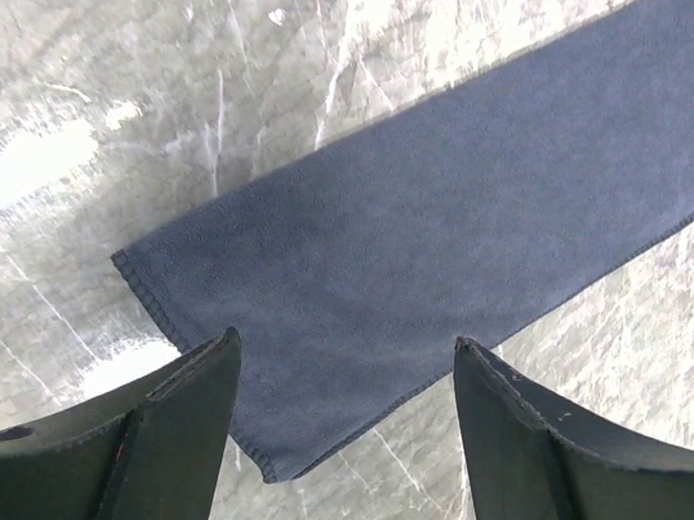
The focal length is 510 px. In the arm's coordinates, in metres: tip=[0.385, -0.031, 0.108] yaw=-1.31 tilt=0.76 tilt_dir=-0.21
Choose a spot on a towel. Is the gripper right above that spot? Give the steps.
Towel: at (472, 210)
Spot straight below the gripper: (273, 281)
Gap right in the image ≈ 0.108 m
Gap up in the image ≈ 0.030 m
Image right, in the arm's axes = (cos(yaw), sin(yaw)) = (cos(-1.31), sin(-1.31)) = (0.258, -0.966)
Image up, in the arm's axes = (-sin(yaw), cos(yaw)) = (0.966, 0.258)
Move = gap right × image right + gap up × image up = 0.108 × (0.258, -0.966) + 0.030 × (0.966, 0.258) = (0.057, -0.097) m
Target = tip + move = (0.385, -0.031) + (0.057, -0.097) = (0.442, -0.128) m
Distance to move = √(0.057² + (-0.097)²) = 0.113 m
Lined up (within 0.02 m)? 0.113 ≥ 0.02, so no
